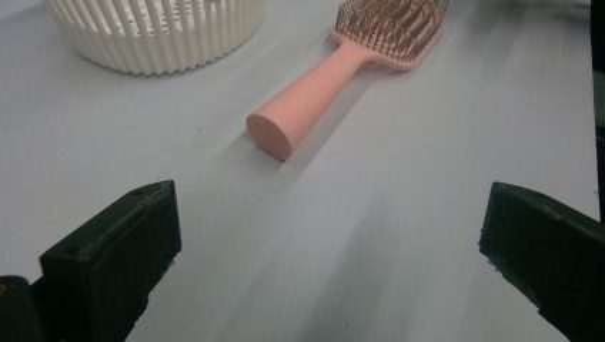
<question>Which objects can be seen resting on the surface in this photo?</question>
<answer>A hairbrush and a slotted basket</answer>
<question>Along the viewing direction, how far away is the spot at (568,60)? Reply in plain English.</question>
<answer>The scene depth at the spot at (568,60) is 27.9cm.</answer>
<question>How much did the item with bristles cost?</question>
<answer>Can't tell from the photo</answer>
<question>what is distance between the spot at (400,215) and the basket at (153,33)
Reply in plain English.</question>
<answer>As the crow flies, the spot at (400,215) to the basket at (153,33) is 17.6cm.</answer>
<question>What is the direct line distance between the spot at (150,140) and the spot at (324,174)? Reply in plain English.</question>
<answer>The estimated distance from the spot at (324,174) to the spot at (150,140) is 10.2cm.</answer>
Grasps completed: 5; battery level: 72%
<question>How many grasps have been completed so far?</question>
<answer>So far, 5 grasps have been completed.</answer>
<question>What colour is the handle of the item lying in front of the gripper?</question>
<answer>The handle is pink.</answer>
